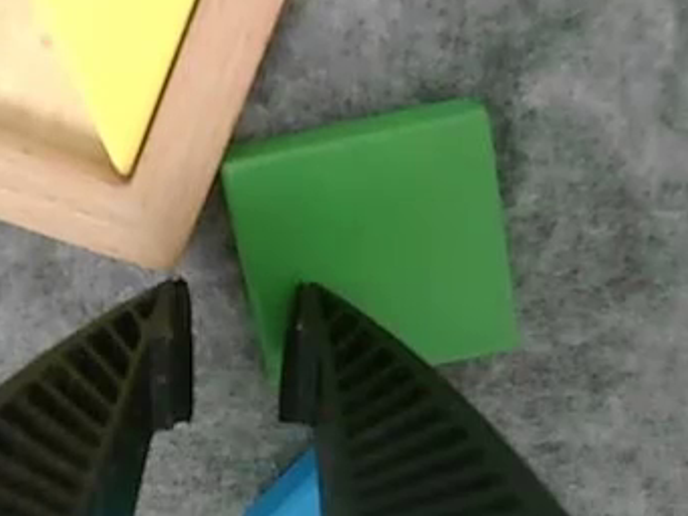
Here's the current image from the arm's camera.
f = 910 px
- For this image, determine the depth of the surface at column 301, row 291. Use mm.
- 122 millimetres
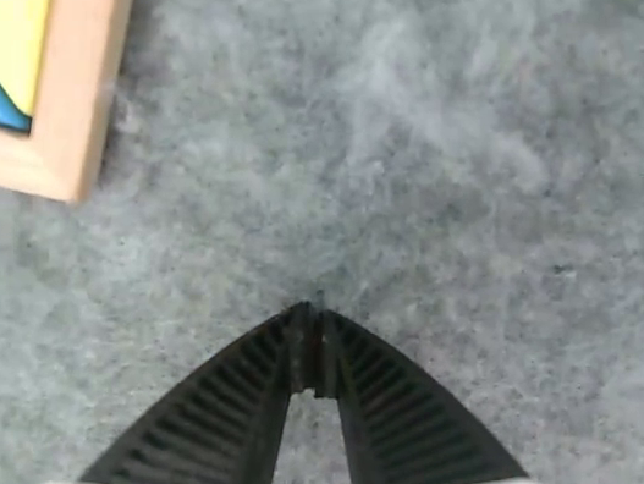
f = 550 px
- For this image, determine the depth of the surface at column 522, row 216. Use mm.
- 114 millimetres
